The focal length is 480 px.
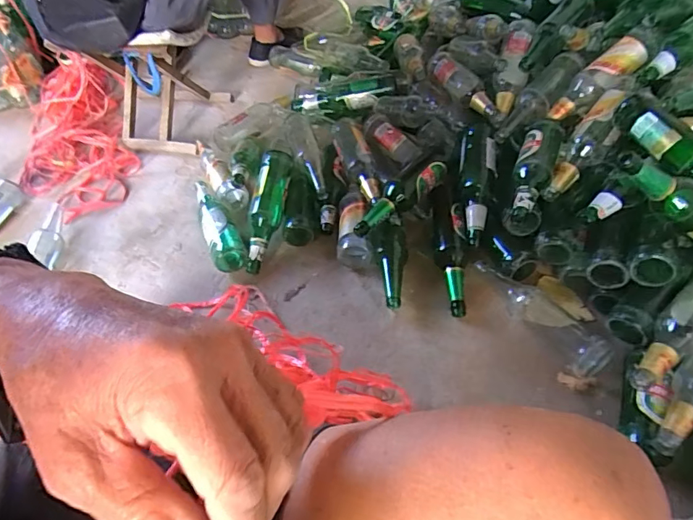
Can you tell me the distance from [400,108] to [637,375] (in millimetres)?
726

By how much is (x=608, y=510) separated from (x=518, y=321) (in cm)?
67.8

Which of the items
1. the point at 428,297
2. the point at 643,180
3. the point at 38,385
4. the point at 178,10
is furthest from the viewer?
the point at 178,10

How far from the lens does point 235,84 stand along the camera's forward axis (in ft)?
4.82

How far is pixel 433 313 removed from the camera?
903mm

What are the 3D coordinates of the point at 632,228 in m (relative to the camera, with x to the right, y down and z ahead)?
(0.485, -0.054, 0.822)

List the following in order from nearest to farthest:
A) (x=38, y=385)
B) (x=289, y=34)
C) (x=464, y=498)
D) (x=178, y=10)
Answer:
(x=38, y=385) < (x=464, y=498) < (x=178, y=10) < (x=289, y=34)

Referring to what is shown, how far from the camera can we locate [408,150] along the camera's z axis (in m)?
1.10

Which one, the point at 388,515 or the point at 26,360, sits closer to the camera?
the point at 26,360

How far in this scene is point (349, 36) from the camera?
165.2 cm

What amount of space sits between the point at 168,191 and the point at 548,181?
0.87 metres

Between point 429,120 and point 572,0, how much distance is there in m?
0.42

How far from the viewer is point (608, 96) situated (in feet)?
3.01

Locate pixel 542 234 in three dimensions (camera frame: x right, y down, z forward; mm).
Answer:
(352, -46, 870)

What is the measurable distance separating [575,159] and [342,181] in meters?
0.47

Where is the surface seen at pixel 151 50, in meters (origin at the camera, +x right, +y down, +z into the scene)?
(-0.428, -0.460, 1.051)

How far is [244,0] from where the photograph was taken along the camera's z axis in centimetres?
137.5

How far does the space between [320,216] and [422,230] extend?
216 mm

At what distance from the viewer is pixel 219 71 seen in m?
1.50

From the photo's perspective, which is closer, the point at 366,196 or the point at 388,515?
the point at 388,515

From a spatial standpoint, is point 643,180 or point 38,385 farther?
point 643,180

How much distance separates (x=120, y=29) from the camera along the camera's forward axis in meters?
0.99

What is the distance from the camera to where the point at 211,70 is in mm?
1499
